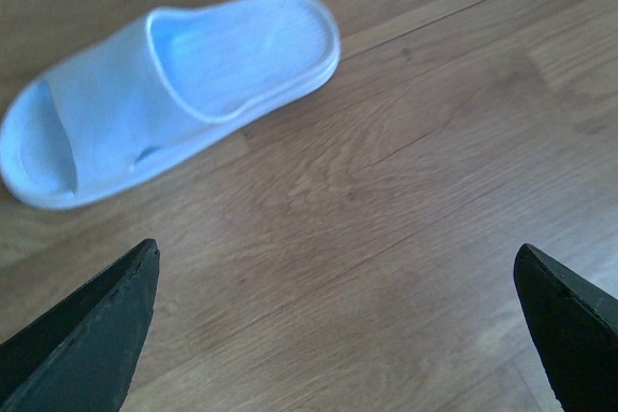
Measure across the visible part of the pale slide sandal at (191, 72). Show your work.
Actual size: about 24.9 cm
Endpoints: (2, 175), (320, 3)
Size in the image = sqrt((320 - 2)^2 + (175 - 3)^2) = 362 px
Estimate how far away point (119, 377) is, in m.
0.082
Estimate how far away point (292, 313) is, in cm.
28.9
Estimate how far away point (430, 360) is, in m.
0.296
